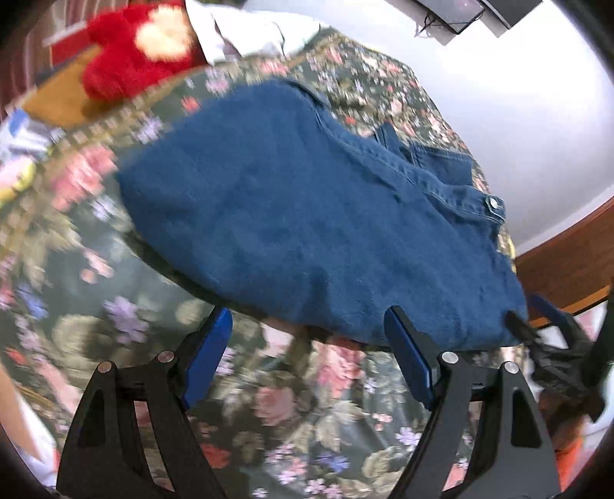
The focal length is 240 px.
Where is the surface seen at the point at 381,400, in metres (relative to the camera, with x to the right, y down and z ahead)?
(0.068, 0.141, 0.177)

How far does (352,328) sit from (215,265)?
0.346 feet

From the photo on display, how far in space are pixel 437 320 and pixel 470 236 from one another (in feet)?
0.594

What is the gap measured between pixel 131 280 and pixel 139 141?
0.104m

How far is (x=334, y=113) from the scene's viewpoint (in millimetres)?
316

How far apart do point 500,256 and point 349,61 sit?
0.507m

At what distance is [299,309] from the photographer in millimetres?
153

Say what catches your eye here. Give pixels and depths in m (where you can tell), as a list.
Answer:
- blue denim garment (307,214)
- red plush toy (130,50)
- floral bedspread (291,414): 0.155 m
- white cloth (253,34)

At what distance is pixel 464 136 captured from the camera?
1.178 m

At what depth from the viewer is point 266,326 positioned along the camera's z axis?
0.176 meters

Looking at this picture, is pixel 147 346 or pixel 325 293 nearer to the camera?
pixel 147 346

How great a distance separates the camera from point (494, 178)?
4.252ft

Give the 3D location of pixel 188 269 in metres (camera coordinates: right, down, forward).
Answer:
(-0.066, 0.012, 0.118)

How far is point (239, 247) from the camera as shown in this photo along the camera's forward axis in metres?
0.130

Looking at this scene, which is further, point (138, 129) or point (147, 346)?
point (138, 129)

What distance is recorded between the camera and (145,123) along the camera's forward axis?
0.460ft

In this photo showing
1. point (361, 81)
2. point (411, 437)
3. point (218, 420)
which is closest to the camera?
point (218, 420)

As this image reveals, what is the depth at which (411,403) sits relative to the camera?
175 mm
